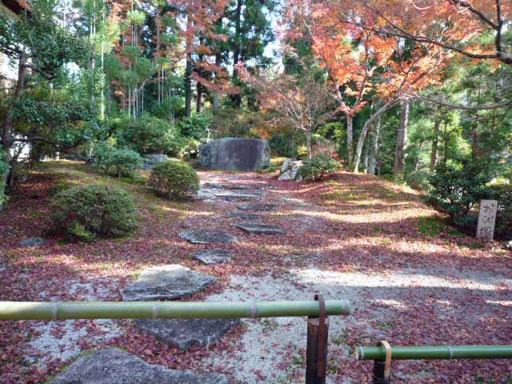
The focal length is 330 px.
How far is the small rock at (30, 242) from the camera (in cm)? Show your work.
Opposite edges: (19, 242), (45, 242)
Real span ≈ 33.4 cm
Span in pixels = 45 − 19 = 26 px
Depth = focal length × real span / span in pixels = 330 × 33.4 / 26 = 423.9 cm
